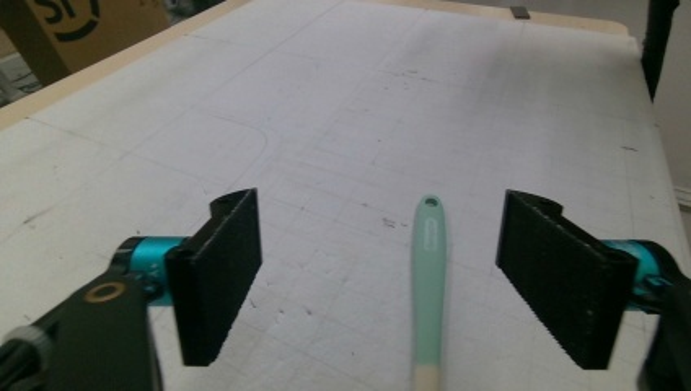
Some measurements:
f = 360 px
Measured from the camera, the point at 387,209 is 23 cm away.
Measured from the camera, the point at 594,285 is 6 cm away.
Measured from the camera, the point at 468,202 is 23 cm away.
Measured from the camera, the point at 17,253 is 21 cm away.
Measured from the camera, the point at 466,183 is 24 cm away.
